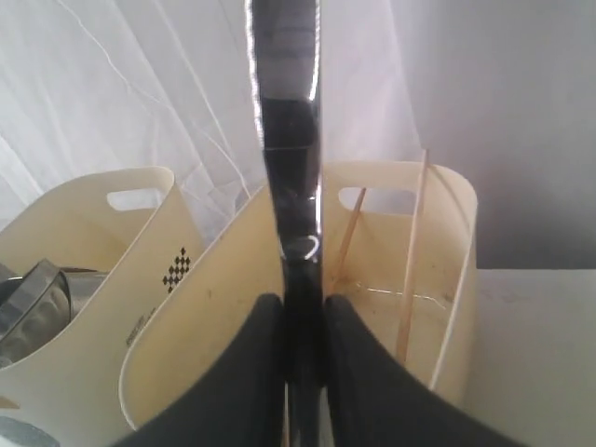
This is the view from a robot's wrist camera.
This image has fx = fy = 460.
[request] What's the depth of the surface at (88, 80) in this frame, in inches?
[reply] Approximately 21.2 in
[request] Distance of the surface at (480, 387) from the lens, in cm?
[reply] Approximately 35.6 cm
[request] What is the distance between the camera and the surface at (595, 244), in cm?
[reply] Approximately 46.0 cm
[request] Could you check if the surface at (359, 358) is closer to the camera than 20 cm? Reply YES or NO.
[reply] YES
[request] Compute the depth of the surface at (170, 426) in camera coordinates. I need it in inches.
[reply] Approximately 2.4 in
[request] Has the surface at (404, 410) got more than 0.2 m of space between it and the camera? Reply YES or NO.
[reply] NO
